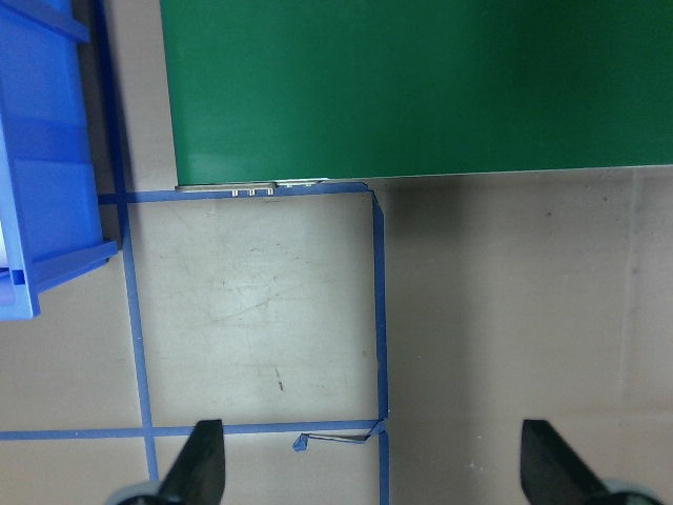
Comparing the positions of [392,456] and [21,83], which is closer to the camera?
[21,83]

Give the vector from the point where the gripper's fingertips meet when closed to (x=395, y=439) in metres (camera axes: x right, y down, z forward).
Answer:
(0.045, 0.131, 0.337)

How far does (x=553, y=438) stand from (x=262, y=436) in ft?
1.357

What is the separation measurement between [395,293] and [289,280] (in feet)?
0.338

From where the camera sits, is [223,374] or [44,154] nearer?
[44,154]

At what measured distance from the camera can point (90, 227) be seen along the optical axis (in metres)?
0.437

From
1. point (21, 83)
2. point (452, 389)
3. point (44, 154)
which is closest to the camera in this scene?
point (21, 83)

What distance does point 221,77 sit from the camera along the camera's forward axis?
0.371 meters

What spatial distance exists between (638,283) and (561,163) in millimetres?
176

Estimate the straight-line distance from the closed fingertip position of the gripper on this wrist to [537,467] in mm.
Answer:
50

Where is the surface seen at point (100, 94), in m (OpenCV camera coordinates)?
(-0.216, -0.145, 0.440)

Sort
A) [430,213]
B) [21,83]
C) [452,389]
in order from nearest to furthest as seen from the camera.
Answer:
[21,83] → [430,213] → [452,389]

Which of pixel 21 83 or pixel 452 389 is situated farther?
pixel 452 389

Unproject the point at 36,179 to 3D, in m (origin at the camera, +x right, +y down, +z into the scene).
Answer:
(-0.223, -0.055, 0.359)

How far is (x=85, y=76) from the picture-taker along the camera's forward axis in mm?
437

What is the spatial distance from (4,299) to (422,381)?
36.1cm

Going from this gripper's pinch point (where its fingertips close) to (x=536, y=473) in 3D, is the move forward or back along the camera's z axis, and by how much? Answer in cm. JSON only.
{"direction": "back", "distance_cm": 2.6}

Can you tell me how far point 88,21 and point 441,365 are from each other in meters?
0.454

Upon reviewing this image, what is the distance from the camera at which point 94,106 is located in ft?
1.449

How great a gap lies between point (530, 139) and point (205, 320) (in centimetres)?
33.3

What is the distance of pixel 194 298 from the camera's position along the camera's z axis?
18.61 inches

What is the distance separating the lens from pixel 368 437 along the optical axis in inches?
19.54

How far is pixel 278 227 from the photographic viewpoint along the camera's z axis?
1.511 feet

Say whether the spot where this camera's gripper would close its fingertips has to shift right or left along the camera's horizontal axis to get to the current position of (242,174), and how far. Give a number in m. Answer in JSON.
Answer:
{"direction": "left", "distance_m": 0.088}

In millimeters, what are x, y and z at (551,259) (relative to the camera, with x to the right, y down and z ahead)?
(202, 5, 465)

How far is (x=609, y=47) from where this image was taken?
0.367 metres

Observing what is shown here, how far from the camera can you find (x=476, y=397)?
48.9cm
